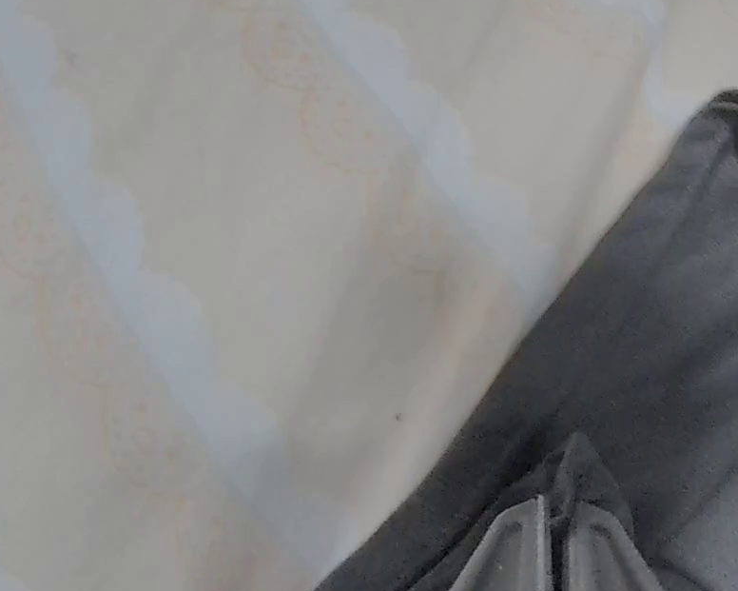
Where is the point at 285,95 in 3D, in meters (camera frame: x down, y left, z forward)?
(-0.049, 0.023, 0.122)

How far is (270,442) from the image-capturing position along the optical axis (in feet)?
0.364

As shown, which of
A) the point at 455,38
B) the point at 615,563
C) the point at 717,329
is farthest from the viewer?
the point at 455,38

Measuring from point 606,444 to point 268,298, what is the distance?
0.083m

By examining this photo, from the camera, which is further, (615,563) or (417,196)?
(417,196)

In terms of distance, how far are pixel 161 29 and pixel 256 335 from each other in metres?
0.084

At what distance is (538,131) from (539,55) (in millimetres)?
25

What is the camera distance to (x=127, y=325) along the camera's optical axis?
11.5 cm

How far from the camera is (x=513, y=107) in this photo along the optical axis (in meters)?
0.121

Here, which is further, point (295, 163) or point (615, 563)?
point (295, 163)

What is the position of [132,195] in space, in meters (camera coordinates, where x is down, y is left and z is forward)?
(-0.022, 0.057, 0.119)

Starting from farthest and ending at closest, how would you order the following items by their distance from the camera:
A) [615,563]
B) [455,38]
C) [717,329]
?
1. [455,38]
2. [717,329]
3. [615,563]

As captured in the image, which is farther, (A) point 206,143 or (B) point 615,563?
(A) point 206,143

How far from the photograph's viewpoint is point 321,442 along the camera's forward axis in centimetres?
11.1

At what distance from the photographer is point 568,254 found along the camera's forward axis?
0.375 ft

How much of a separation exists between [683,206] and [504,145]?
0.050 m

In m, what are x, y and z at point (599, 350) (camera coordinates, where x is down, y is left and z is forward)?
(0.013, -0.052, 0.105)

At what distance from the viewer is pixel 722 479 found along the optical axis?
3.78 inches

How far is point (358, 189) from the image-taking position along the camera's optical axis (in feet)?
0.389

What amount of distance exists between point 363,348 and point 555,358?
0.141ft

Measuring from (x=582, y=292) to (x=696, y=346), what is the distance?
0.108ft

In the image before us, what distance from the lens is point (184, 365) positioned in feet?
0.373

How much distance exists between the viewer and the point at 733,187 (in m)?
0.108
